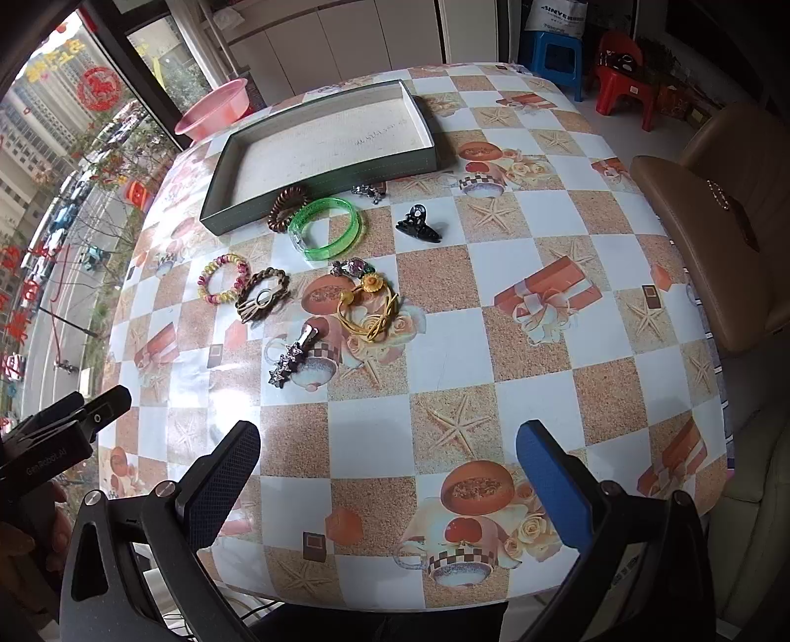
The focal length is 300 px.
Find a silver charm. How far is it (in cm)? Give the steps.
Position in the image: (286, 364)
Endpoints: (272, 384), (314, 327)
Size in pixels = sqrt((314 - 272)**2 + (384 - 327)**2) = 71 px
Real size ~ 6.2 cm
Distance = focal length * real size / size in pixels = 300 * 6.2 / 71 = 26.2 cm
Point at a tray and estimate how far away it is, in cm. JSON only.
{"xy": [333, 143], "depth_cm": 34.5}
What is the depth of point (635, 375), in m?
0.192
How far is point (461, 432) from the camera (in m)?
0.212
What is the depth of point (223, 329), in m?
0.285
